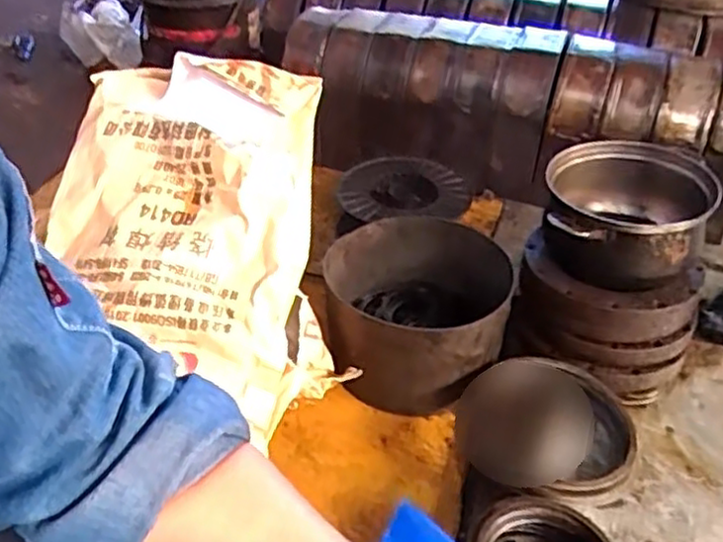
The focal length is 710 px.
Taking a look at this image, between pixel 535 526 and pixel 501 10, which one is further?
pixel 501 10

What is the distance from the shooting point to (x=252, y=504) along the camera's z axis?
0.34 meters

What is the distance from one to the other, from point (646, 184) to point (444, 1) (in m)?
0.75

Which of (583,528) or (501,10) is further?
(501,10)

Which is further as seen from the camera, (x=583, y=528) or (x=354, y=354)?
(x=354, y=354)

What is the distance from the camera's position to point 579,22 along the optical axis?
1563 millimetres

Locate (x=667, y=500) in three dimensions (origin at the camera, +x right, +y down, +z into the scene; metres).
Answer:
(0.372, 0.280, 0.883)

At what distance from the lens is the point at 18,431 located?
0.28 metres

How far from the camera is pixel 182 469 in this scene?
329 mm

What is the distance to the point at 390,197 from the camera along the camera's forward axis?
126.5 cm

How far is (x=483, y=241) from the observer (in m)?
1.07

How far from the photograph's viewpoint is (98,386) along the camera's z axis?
0.31 m

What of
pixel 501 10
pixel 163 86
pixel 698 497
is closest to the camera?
pixel 698 497

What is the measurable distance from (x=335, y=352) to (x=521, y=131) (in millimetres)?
630

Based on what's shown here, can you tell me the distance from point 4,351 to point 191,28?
145.5cm

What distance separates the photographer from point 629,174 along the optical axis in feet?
3.51

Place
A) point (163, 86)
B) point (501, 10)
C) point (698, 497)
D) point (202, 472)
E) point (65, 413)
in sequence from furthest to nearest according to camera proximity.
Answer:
point (501, 10), point (163, 86), point (698, 497), point (202, 472), point (65, 413)

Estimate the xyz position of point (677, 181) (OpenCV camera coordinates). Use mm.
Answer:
(451, -128, 1038)

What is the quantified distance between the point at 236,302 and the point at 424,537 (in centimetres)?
56.4

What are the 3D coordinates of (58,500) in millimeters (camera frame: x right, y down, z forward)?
(-140, 107, 325)

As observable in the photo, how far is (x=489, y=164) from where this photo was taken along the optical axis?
1387mm

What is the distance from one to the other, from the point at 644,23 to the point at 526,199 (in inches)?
23.05

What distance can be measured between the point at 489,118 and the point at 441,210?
23.8cm
